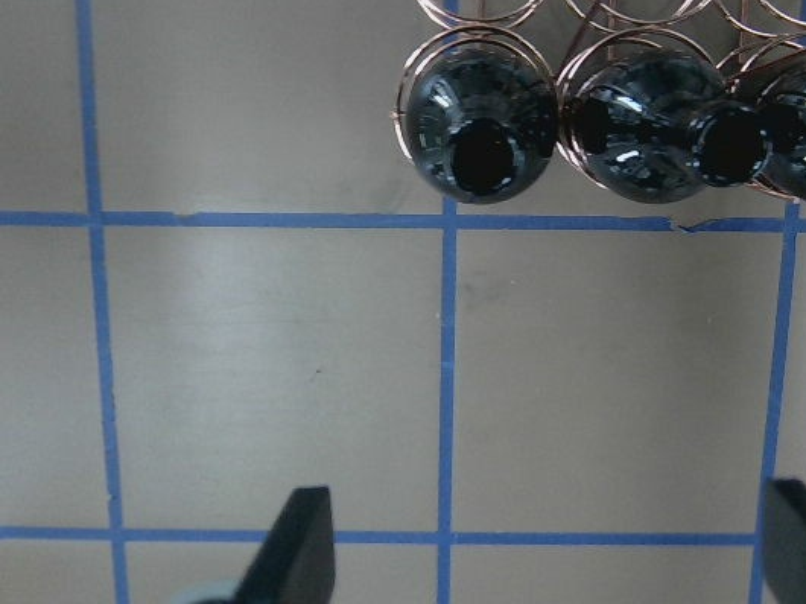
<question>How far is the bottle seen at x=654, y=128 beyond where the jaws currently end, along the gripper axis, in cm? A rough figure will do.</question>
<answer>about 15 centimetres</answer>
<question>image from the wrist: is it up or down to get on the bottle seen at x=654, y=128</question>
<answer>up</answer>
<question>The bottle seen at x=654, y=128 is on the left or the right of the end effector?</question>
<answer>right</answer>
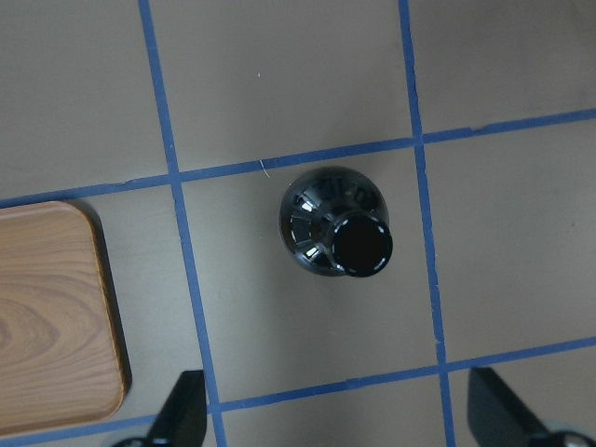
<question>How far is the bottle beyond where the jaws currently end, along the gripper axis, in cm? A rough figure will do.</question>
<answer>about 3 centimetres</answer>
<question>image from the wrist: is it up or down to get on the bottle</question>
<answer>up</answer>
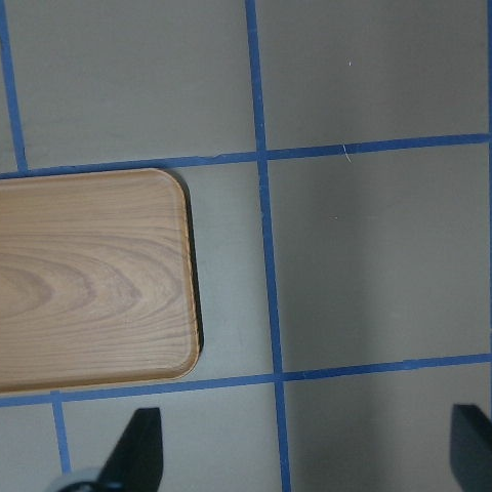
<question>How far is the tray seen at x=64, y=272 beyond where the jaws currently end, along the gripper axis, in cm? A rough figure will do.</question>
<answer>about 34 centimetres</answer>
